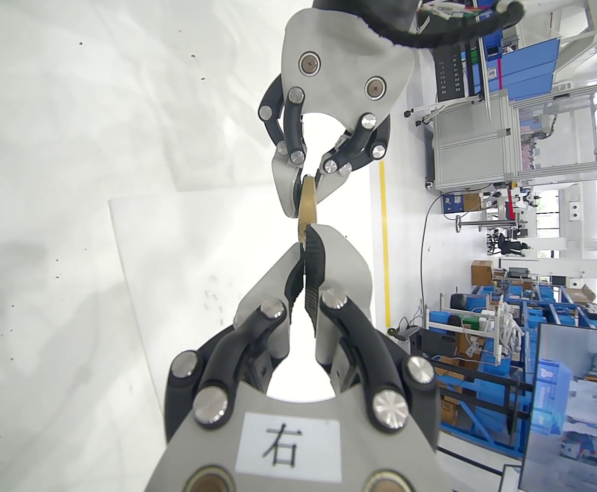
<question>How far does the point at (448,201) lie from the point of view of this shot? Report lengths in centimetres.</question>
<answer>356.3 centimetres</answer>
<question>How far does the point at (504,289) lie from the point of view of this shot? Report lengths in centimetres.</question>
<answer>542.6 centimetres</answer>
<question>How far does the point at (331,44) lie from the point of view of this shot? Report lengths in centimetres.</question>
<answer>12.3 centimetres</answer>
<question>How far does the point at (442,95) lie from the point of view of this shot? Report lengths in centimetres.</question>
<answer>243.9 centimetres</answer>
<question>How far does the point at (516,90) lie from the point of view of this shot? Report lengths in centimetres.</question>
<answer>561.8 centimetres</answer>
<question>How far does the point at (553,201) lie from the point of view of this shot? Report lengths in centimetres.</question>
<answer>544.0 centimetres</answer>
